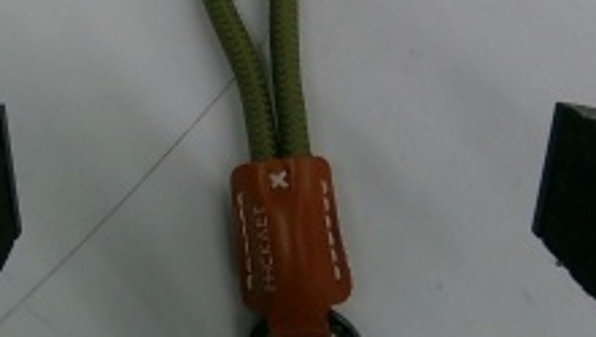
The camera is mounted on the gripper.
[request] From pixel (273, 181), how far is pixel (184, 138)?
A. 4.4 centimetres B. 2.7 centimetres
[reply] B
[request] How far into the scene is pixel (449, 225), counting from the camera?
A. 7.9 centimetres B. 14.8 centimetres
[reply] B
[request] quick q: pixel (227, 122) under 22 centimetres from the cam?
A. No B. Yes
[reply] B
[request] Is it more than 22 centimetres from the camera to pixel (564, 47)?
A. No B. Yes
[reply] A
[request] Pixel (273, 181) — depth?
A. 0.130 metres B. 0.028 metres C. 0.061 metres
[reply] A
